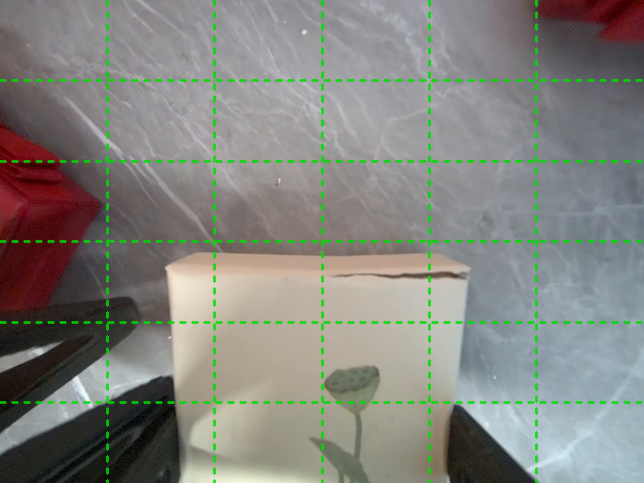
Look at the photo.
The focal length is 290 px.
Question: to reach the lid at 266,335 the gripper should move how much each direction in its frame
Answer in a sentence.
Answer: Getting the fingertips onto the lid at 266,335 requires moving 0.015 metres to the left, 0.030 metres up and 0.005 metres forward.

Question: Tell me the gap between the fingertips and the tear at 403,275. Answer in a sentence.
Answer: The tear at 403,275 sits 0.053 metres from the gripper's fingertips.

